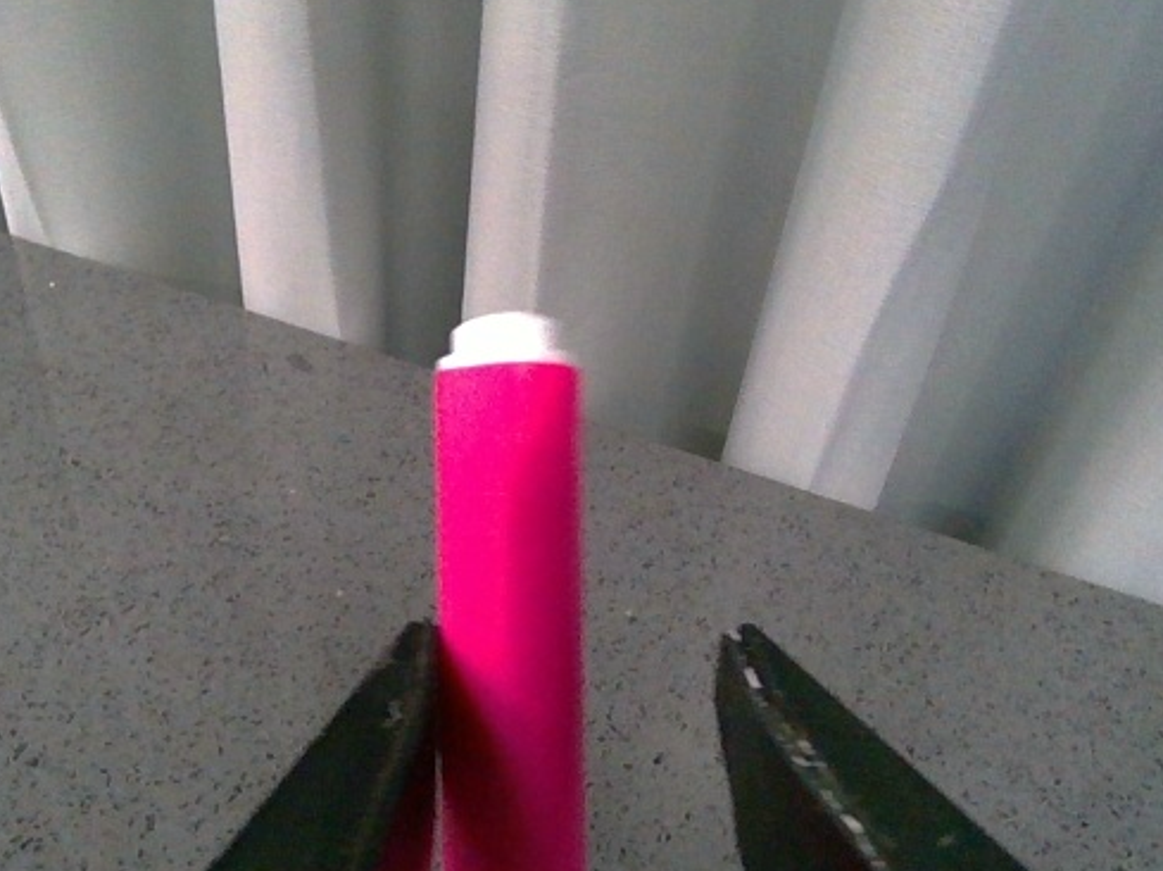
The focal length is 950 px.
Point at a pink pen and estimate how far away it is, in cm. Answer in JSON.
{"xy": [505, 389], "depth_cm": 8.9}
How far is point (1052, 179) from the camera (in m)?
0.31
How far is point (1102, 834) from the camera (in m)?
0.26
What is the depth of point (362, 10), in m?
0.37
